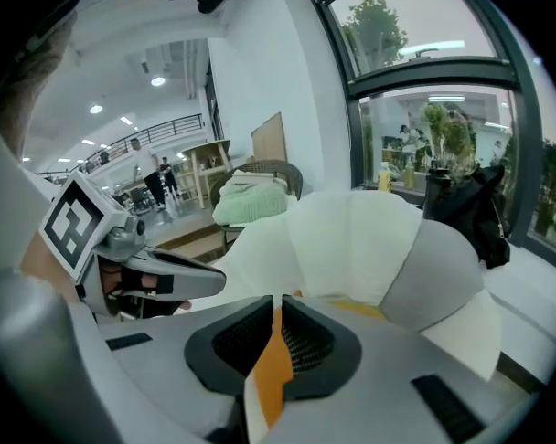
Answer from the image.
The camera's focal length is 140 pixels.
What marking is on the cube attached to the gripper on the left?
It has a black and white square marker pattern.
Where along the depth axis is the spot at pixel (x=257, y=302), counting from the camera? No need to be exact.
Depth: 92 mm.
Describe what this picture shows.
A wide-angle view of a bright indoor space shows grippers in front of a large white and grey soft seat, with a chair holding folded fabric behind it, big windows on the right and people in the background.
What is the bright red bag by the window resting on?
The bag by the window is black, not red, and it's resting on the white ledge.
